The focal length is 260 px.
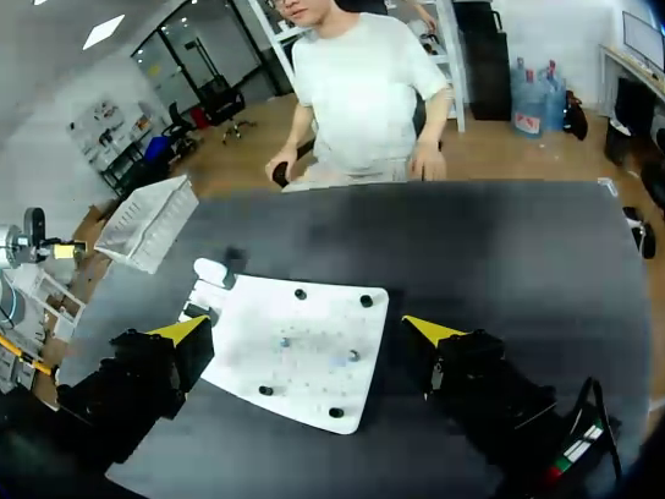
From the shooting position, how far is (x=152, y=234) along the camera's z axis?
1.465 feet

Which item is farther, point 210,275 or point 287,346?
point 210,275

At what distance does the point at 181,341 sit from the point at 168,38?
5.028 m

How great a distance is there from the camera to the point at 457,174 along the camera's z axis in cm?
137.3

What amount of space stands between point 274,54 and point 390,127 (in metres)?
3.350

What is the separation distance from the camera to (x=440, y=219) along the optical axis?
316 mm

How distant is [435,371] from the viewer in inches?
2.96

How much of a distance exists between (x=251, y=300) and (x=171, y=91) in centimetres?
498.9

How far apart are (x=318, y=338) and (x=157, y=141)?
13.603 feet

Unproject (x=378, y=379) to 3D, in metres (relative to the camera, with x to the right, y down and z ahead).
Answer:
(0.046, 0.128, 0.228)

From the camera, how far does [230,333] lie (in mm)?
306

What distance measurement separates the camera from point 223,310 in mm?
333

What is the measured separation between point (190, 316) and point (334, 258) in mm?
219

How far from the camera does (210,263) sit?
341 mm

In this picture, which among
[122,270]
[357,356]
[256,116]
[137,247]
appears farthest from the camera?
[256,116]

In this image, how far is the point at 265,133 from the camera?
8.535 feet

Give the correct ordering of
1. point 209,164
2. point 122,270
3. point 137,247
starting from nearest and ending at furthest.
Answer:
point 137,247
point 122,270
point 209,164

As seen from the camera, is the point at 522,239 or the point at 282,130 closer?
the point at 522,239

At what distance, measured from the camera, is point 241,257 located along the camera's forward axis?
0.398 m

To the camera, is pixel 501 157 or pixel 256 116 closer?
pixel 501 157

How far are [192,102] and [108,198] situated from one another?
7.443ft

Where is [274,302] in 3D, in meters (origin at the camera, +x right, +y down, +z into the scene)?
(-0.072, 0.067, 0.315)

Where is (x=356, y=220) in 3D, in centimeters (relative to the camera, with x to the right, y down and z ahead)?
(3.4, -4.0, 36.4)
